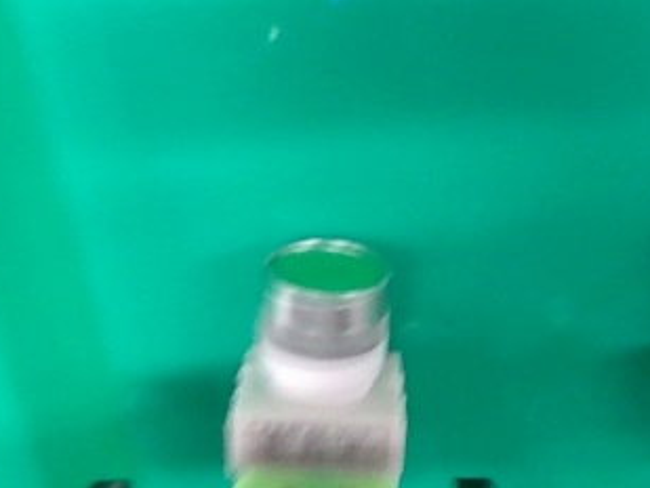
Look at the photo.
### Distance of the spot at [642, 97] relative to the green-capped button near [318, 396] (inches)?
about 3.6 inches

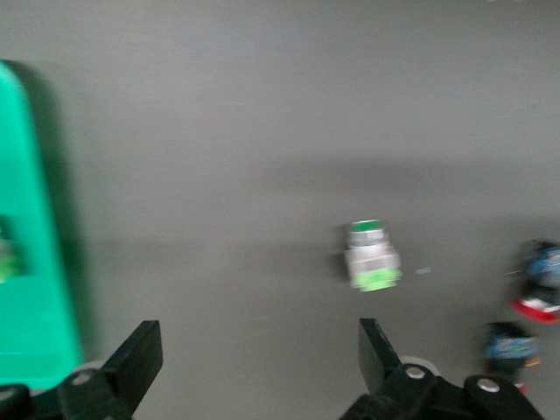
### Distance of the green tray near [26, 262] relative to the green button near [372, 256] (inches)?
about 13.6 inches

